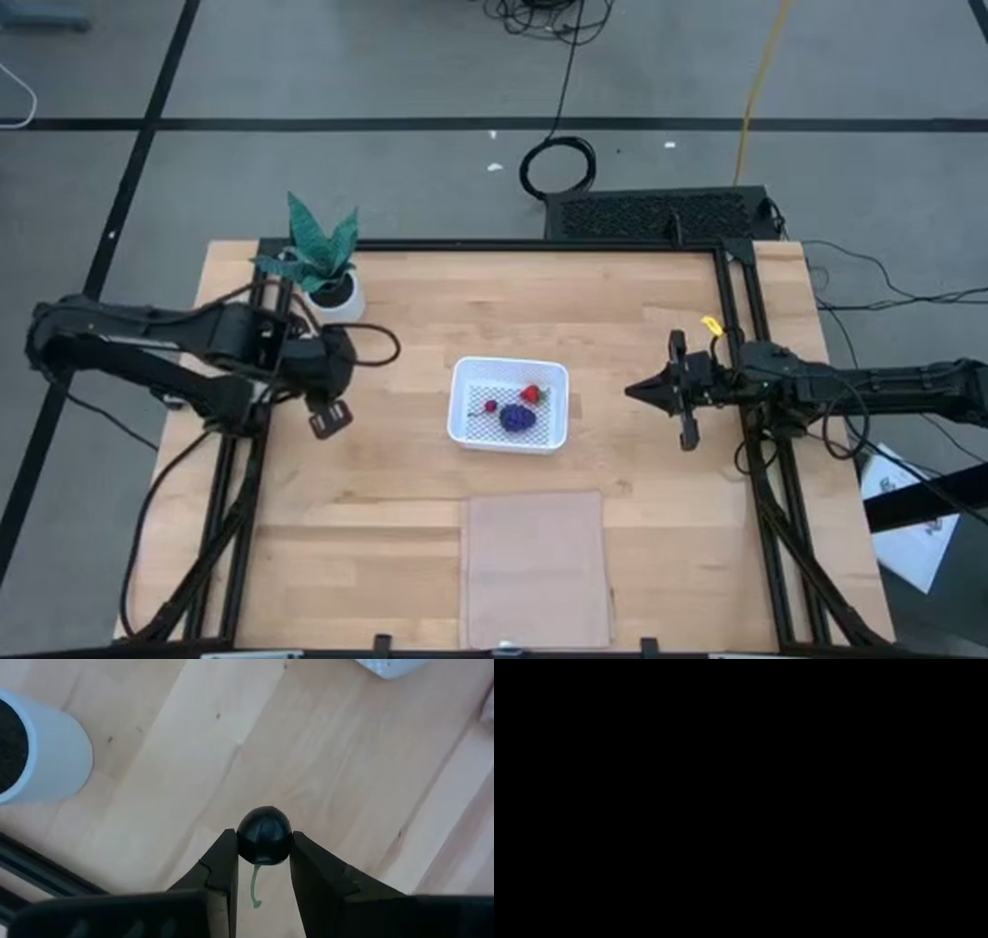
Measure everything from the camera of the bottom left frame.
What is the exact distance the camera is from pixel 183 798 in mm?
267

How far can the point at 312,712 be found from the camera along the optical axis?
0.26 meters

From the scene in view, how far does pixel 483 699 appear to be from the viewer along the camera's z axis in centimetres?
25.4

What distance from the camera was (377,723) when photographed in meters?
0.26

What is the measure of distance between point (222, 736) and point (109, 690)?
126mm

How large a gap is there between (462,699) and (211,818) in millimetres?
281

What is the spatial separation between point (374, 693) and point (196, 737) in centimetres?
18.6

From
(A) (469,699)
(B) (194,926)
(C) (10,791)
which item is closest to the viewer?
(B) (194,926)

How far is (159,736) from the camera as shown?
0.867ft

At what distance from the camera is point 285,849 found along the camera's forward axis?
0.301 ft

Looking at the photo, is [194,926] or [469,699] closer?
[194,926]

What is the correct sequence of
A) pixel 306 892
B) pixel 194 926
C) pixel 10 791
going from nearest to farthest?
1. pixel 194 926
2. pixel 306 892
3. pixel 10 791

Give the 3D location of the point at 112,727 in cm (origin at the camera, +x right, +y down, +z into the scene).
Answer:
(-14.0, -7.4, 26.5)

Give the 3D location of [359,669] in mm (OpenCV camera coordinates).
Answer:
(113, -129, 256)

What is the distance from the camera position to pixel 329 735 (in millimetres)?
260

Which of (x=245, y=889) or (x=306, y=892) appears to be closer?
(x=306, y=892)

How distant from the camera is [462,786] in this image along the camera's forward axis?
10.17 inches

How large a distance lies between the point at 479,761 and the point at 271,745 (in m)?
0.21

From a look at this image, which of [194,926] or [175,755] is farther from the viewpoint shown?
[175,755]

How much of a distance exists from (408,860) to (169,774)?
0.867 ft

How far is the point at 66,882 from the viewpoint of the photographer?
0.842 ft

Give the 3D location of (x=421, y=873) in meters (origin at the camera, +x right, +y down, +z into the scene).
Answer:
(0.182, 0.078, 0.263)

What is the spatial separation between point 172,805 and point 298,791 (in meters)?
0.13
